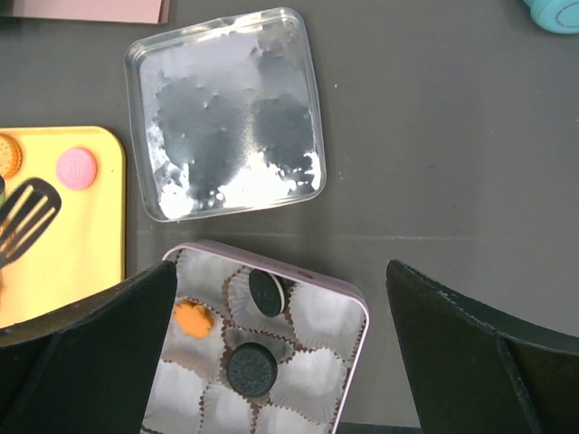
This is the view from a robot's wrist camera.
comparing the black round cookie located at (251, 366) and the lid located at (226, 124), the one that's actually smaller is the black round cookie.
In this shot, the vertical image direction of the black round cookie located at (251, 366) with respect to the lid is down.
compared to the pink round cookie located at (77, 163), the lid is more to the right in this shot.
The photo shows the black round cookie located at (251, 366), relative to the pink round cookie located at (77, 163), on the right.
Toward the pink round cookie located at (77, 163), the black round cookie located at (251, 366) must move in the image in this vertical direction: up.
